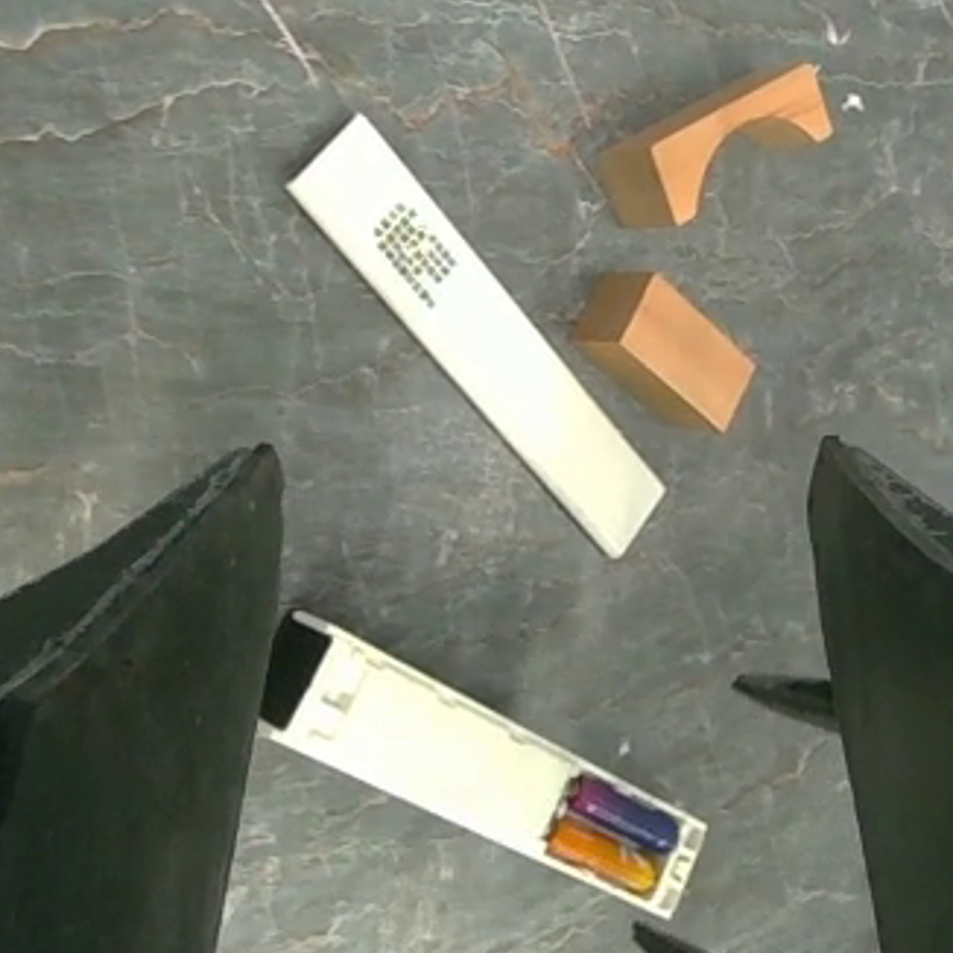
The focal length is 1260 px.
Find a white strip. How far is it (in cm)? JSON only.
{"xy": [352, 188], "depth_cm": 32.3}
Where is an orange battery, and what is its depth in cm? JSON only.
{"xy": [586, 846], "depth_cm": 34.9}
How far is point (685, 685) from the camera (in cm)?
40.2
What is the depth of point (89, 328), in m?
0.286
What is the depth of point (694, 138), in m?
0.367
